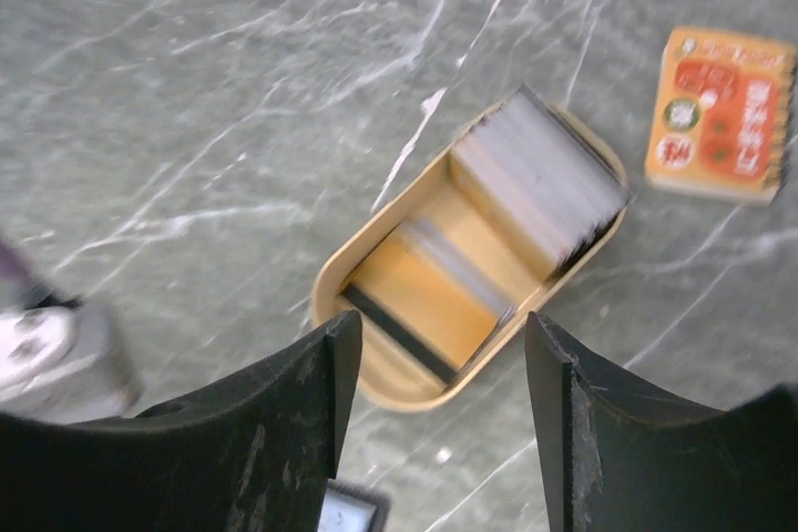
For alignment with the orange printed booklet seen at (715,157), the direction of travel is right.
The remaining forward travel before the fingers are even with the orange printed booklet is 164 millimeters.
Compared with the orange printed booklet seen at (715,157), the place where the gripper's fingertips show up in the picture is lower.
